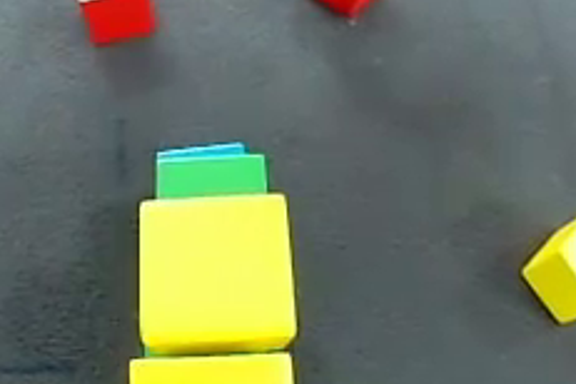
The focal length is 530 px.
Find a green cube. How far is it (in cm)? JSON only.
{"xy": [230, 173], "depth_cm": 14.4}
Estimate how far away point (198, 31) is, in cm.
23.4
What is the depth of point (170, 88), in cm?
22.3
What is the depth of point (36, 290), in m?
0.195
